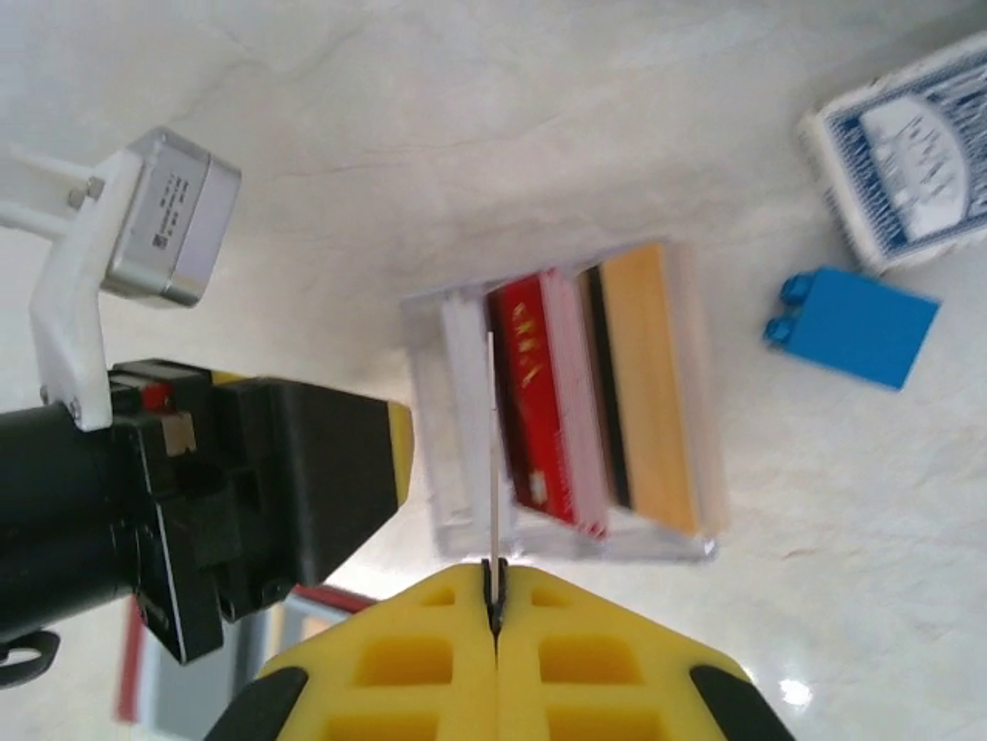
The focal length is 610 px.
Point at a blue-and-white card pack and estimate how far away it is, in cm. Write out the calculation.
Location: (896, 147)
Edge pixels: (889, 74), (959, 247)
Span in pixels = √((959 - 889)² + (247 - 74)²) = 187 px
True span ≈ 6.4 cm
Depth = focal length · true span / span in pixels = 610 · 6.4 / 187 = 20.9 cm
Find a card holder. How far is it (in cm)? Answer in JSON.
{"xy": [608, 462], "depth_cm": 20.5}
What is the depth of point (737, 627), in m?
0.246
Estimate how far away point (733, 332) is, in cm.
24.1
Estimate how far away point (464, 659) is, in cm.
6.5
